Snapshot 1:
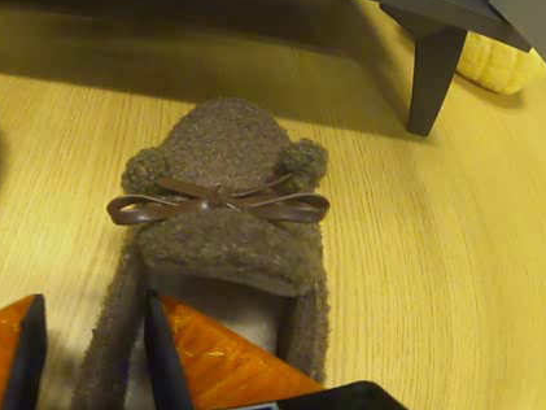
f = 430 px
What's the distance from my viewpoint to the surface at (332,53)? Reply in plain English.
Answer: It's 13.7 inches away.
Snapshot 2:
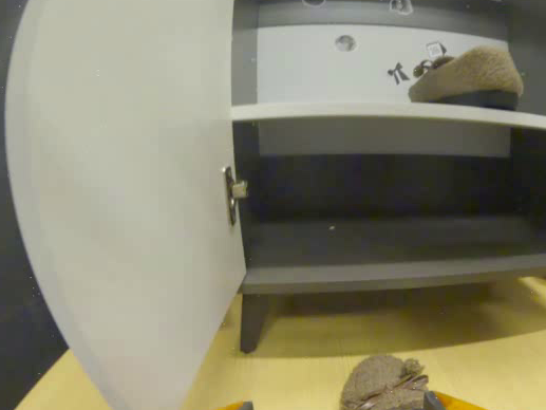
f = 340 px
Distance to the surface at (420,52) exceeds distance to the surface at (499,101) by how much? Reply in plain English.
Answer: That's about 10.1 inches.
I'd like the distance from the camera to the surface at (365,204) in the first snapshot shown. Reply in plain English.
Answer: Somewhere near 10.0 inches.
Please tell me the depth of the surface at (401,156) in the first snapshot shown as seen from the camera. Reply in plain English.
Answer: Somewhere near 11.5 inches.
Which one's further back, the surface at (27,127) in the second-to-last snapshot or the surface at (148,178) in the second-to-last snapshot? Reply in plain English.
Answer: That would be the surface at (27,127) in the second-to-last snapshot.
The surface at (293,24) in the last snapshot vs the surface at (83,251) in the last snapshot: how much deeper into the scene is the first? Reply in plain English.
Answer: It's 17.3 inches farther away.
